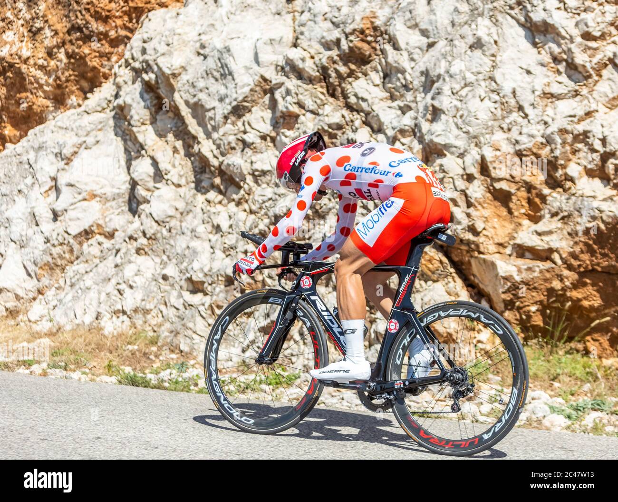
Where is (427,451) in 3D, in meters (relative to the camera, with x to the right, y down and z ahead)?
(0.75, 1.27, 3.97)

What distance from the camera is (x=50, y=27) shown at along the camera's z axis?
11.0 m

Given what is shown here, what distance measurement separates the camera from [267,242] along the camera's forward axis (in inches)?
170

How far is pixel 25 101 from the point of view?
1116cm

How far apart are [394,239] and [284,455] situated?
4.97ft

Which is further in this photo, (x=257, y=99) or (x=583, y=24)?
(x=257, y=99)

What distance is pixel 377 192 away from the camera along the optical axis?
424 centimetres

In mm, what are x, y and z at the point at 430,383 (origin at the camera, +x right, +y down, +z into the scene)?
(762, 829, 3912)

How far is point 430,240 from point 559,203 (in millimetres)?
2781

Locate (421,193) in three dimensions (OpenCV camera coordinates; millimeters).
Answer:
(722, -367, 4023)

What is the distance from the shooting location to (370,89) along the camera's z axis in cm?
760

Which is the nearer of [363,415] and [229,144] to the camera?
[363,415]

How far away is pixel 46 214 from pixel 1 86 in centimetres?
352

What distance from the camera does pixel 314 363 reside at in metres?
4.31

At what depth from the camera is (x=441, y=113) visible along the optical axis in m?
6.90

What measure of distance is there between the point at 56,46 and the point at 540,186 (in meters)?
8.66

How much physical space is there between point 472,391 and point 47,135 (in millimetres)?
8814

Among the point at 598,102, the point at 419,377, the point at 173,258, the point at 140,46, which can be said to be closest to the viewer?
the point at 419,377

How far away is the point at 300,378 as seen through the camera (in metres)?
6.24

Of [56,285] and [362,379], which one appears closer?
[362,379]

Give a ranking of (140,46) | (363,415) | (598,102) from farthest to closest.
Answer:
(140,46), (598,102), (363,415)

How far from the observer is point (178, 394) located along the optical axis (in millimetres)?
5648
